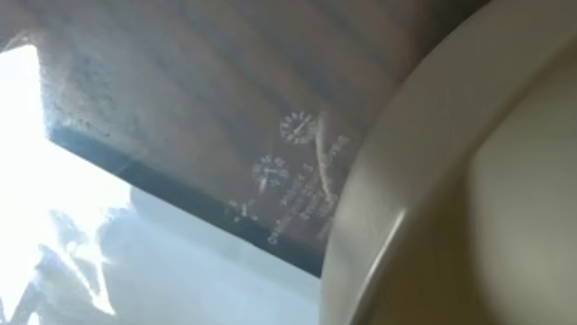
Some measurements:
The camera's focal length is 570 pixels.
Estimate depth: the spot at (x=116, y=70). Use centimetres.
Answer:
15.5 centimetres
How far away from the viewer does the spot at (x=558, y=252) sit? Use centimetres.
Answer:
16.0 centimetres
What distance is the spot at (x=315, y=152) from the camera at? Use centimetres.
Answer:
15.8 centimetres
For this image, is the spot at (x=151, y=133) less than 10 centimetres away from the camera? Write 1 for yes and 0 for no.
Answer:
0
